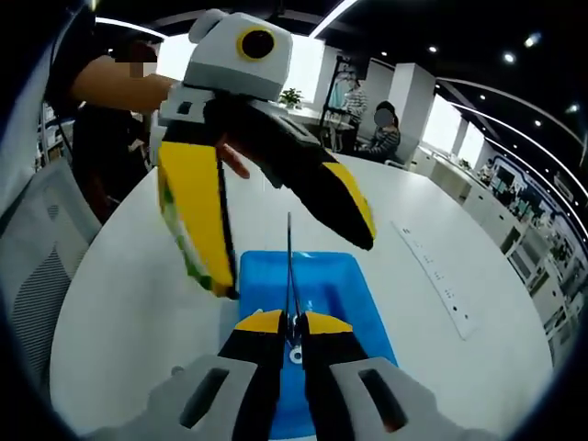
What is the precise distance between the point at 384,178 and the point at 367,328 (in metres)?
0.587

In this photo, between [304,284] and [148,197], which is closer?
[304,284]

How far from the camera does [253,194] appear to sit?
0.374m

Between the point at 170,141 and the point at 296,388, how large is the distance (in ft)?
0.652

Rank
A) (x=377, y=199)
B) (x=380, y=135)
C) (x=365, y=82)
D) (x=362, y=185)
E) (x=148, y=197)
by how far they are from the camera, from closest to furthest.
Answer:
(x=148, y=197) < (x=377, y=199) < (x=362, y=185) < (x=380, y=135) < (x=365, y=82)

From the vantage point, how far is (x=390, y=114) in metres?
1.611

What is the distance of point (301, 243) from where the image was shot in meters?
0.287

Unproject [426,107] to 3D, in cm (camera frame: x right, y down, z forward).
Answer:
(290.8, -258.9, 295.3)

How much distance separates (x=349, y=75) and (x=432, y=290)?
192.0 centimetres

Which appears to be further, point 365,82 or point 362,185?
point 365,82

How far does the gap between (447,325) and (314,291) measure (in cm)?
22.0

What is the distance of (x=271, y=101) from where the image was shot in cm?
13.2

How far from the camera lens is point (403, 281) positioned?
25.7 cm

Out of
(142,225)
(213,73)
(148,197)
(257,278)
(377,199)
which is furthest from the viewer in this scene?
(377,199)

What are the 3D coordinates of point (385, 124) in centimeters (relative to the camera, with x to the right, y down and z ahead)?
(96.2, -106.2, 170.6)

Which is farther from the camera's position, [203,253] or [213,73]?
[213,73]

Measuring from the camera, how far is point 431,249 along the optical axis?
1.107 ft

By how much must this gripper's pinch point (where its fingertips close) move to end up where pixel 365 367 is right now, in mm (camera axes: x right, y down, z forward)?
(21, -11, -74)

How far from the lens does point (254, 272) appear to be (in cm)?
19.1

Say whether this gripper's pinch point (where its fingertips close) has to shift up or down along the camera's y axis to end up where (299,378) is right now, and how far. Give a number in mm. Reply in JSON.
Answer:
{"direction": "down", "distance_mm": 78}

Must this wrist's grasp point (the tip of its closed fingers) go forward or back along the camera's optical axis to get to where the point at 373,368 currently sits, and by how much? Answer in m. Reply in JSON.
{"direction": "back", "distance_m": 0.075}

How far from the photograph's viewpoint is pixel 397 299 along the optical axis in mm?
229

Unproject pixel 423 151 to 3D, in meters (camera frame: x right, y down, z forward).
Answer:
(2.098, -1.199, 2.511)

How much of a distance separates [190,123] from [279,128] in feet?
0.177

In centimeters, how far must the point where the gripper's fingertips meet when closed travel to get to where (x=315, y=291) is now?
9.8

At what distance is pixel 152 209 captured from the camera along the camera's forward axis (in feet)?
0.914

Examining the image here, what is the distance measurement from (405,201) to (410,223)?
0.134m
